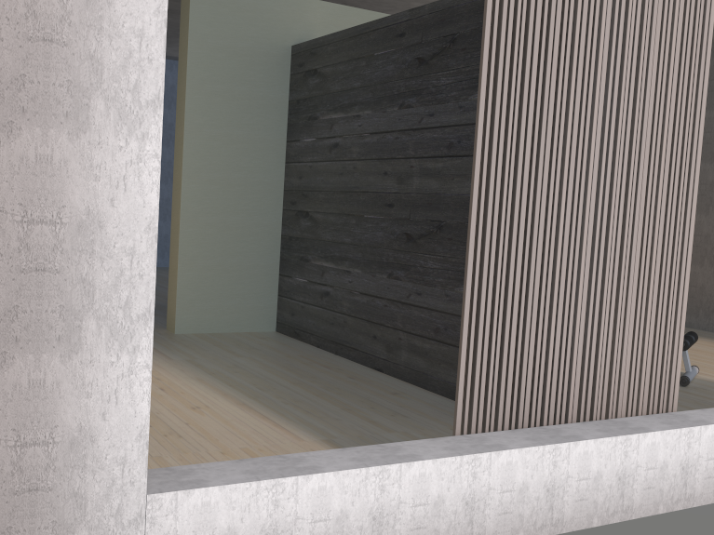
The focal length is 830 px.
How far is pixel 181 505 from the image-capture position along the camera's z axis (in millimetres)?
2055

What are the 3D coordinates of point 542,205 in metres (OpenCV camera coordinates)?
(0.64, -0.21, 2.84)

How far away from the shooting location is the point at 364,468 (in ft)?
7.61

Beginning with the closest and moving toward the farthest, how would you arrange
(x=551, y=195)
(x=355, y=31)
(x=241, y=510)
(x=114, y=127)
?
(x=114, y=127)
(x=241, y=510)
(x=551, y=195)
(x=355, y=31)

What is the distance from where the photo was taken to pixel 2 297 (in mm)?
1794

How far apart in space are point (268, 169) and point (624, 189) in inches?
139

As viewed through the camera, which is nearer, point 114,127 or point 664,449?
point 114,127

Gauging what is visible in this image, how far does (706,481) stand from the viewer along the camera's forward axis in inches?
122

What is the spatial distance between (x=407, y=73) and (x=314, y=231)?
1.44m

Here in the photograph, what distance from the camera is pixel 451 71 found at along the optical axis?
443 cm

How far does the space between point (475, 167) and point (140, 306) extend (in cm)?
123

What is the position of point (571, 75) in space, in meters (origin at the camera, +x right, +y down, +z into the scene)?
(0.74, -0.66, 2.86)

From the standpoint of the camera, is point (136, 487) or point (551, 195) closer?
point (136, 487)

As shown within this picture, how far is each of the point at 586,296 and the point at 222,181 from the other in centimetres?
356

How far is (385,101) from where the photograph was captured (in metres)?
4.99

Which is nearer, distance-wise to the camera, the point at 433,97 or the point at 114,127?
the point at 114,127

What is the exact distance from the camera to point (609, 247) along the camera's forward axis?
9.89 feet

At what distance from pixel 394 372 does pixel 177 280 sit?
1877 mm

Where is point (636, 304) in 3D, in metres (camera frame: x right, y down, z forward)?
(1.06, 0.14, 3.14)

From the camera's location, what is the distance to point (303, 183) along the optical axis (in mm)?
5937

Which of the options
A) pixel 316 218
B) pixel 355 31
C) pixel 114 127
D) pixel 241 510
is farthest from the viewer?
pixel 316 218

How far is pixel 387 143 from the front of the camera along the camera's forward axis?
4964mm

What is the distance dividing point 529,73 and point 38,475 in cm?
192
